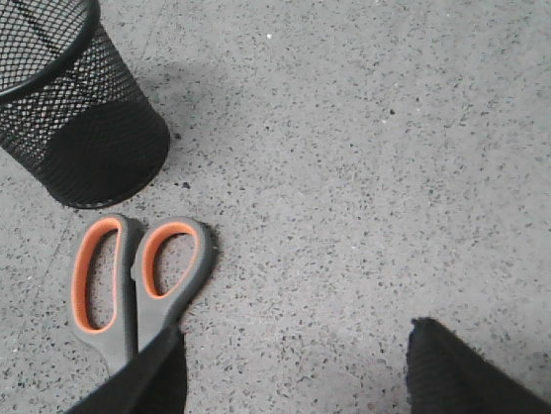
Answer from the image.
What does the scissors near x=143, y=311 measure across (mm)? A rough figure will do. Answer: 79 millimeters
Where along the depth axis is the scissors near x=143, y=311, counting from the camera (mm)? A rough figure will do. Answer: 240 millimeters
